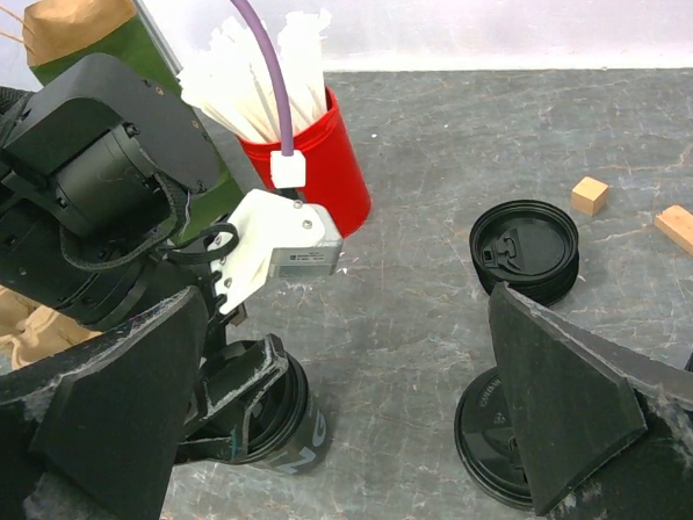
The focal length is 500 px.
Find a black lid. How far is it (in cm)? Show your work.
Location: (522, 235)
Edges: (470, 252), (577, 252)
Size in the image = 577 - 470 = 107 px
Real size ≈ 8.9 cm
Depth = focal length * real size / size in the image = 500 * 8.9 / 107 = 41.6 cm
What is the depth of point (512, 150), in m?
0.599
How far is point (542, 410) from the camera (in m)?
0.108
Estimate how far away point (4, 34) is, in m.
0.751
